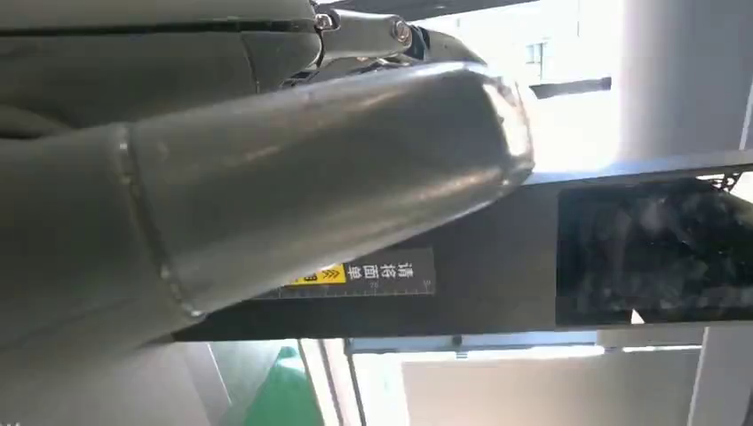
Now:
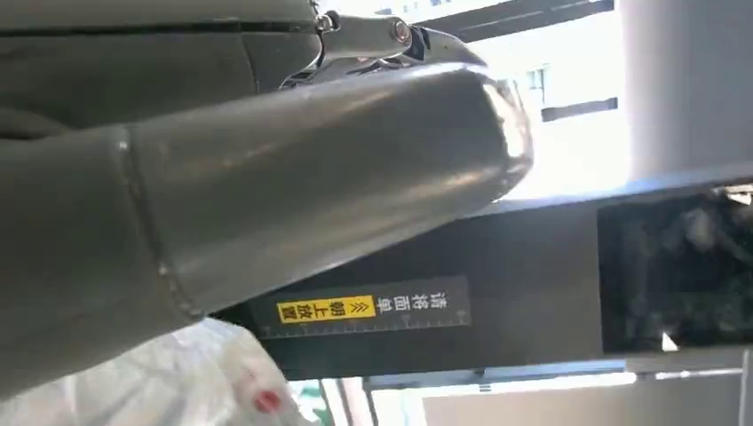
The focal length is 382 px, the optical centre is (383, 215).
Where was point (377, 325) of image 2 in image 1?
[347, 291]
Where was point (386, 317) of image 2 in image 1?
[356, 284]
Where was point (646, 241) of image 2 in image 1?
[602, 224]
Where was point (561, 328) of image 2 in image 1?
[519, 301]
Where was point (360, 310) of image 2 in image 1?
[332, 276]
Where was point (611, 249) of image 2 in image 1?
[569, 230]
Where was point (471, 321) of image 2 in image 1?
[435, 291]
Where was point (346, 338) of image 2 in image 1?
[318, 302]
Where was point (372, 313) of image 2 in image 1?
[343, 280]
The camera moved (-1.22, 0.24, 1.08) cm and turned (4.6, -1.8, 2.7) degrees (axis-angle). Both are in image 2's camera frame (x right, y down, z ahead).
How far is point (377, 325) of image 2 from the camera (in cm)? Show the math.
Match in image 1: (347, 291)
Lens distortion: small
Corrected for the turn = (347, 291) rotated by (-4.6, 1.8, -2.7) degrees = (363, 325)
Shift in x = 363 - 377 = -14 px
Pixels from centre = 363 - 383 = -20 px
Depth = (focal length · move right - pixels from centre · move ahead) / shift = (382 · (-1.22) - (-20) · 1.08) / (-14) = (-466.04 - (-21.6)) / (-14) = -444.44 / (-14) = 31.7 cm
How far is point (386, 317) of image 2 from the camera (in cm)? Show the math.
Match in image 1: (356, 284)
Lens distortion: small
Corrected for the turn = (356, 284) rotated by (-4.6, 1.8, -2.7) degrees = (372, 317)
Shift in x = 372 - 386 = -14 px
Pixels from centre = 372 - 383 = -11 px
Depth = (focal length · move right - pixels from centre · move ahead) / shift = (382 · (-1.22) - (-11) · 1.08) / (-14) = (-466.04 - (-11.88)) / (-14) = -454.16 / (-14) = 32.4 cm
